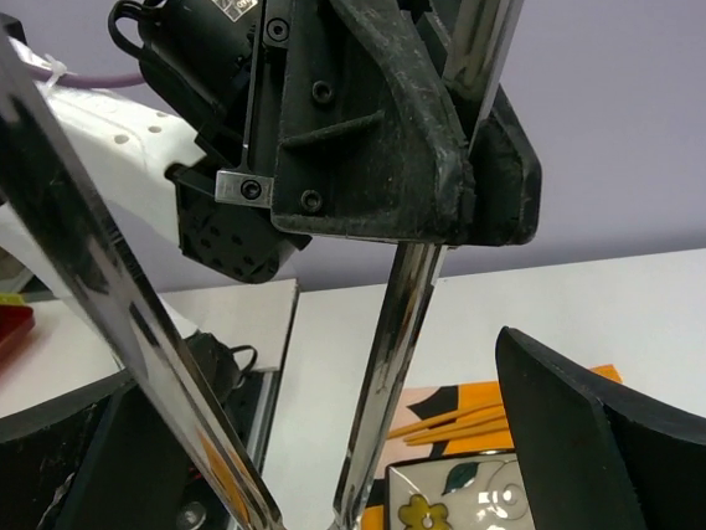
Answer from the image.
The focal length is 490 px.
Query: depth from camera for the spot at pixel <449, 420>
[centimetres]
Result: About 51.1 cm from the camera.
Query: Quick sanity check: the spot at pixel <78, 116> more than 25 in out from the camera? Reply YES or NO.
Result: NO
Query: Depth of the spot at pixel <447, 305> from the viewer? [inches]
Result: Roughly 25.9 in from the viewpoint.
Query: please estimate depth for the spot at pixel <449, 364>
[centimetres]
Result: Approximately 57.6 cm.
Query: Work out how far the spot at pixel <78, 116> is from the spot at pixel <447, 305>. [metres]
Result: approx 0.485 m
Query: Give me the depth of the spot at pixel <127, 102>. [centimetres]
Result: 30.9 cm from the camera.
